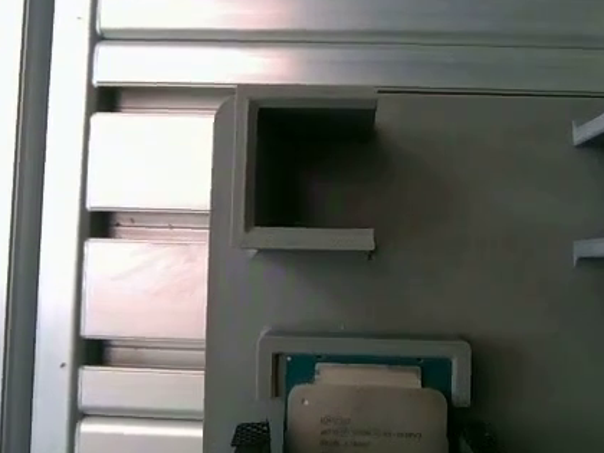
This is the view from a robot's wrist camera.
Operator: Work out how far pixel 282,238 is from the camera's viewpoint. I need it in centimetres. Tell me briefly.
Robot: In this image, the depth of pixel 282,238 is roughly 13.2 centimetres.
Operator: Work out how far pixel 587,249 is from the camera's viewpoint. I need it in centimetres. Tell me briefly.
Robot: In this image, the depth of pixel 587,249 is roughly 15.5 centimetres.
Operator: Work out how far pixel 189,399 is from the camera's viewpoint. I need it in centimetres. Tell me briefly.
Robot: In this image, the depth of pixel 189,399 is roughly 17.7 centimetres.
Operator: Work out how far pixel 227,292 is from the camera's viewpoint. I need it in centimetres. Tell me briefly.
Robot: In this image, the depth of pixel 227,292 is roughly 17.1 centimetres.
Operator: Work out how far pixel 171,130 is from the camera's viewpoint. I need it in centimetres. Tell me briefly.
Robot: In this image, the depth of pixel 171,130 is roughly 18.2 centimetres.
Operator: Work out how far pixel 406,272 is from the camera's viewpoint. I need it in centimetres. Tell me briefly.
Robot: In this image, the depth of pixel 406,272 is roughly 16.8 centimetres.
